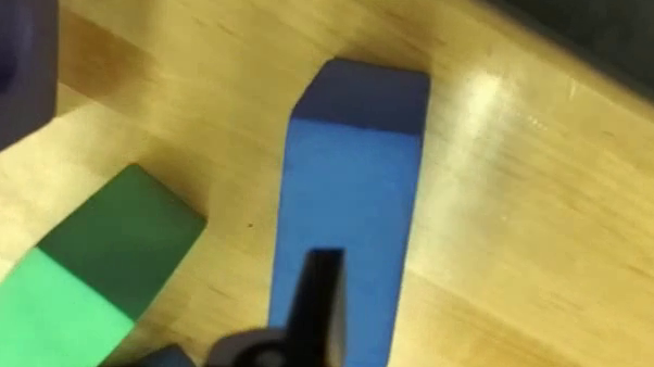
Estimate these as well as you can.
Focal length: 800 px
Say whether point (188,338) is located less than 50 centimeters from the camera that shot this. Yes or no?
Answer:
Yes
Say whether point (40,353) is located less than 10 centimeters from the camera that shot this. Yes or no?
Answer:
No
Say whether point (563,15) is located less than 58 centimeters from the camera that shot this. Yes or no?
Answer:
No
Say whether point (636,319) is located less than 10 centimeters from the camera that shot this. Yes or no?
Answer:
No
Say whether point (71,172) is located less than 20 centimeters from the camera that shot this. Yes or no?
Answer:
No
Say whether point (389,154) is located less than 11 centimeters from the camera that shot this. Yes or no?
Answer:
No
